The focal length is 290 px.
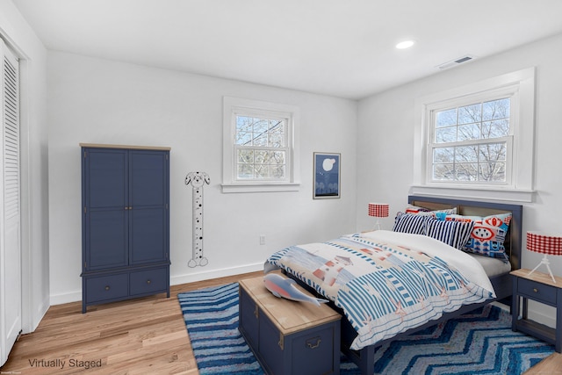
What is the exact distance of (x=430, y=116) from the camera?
3617 millimetres

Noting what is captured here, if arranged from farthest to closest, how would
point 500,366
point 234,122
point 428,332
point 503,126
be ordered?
point 234,122 → point 503,126 → point 428,332 → point 500,366

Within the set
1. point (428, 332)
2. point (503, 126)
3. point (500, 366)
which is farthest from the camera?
point (503, 126)

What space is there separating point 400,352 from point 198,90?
3.36 metres

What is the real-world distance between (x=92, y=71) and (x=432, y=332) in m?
4.10

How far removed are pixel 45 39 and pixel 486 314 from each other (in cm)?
485

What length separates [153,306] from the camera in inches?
114

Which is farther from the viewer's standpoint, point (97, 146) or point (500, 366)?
point (97, 146)

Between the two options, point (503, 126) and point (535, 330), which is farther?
point (503, 126)

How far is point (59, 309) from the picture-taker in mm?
2812

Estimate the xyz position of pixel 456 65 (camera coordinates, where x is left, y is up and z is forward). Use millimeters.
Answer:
(-1921, 1339, 3160)

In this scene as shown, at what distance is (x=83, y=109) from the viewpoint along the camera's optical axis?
2.96 metres

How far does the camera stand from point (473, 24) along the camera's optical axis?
7.63ft

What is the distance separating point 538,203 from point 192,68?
3.74 m

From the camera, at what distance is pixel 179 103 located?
3.40 metres

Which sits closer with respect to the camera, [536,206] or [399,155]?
[536,206]

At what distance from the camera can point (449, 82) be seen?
334cm

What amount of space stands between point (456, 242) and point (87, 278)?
3.54 meters

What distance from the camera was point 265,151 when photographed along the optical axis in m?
4.03

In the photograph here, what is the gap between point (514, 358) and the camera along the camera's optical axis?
6.90 ft

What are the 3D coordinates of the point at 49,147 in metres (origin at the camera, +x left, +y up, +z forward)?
(2.28, 0.40, 2.84)

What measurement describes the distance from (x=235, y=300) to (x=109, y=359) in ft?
3.96

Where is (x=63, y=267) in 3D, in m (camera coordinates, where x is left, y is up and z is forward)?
(2.22, -0.82, 2.94)
